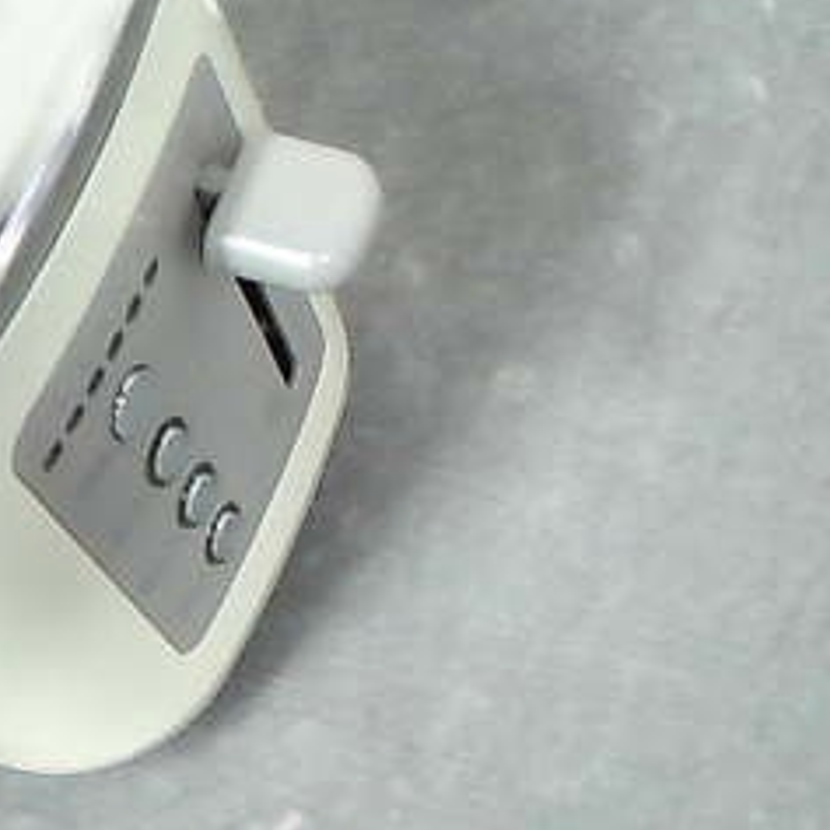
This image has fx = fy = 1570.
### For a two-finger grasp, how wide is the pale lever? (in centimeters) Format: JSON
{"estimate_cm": 3.1}

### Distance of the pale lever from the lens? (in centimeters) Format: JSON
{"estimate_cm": 28.4}

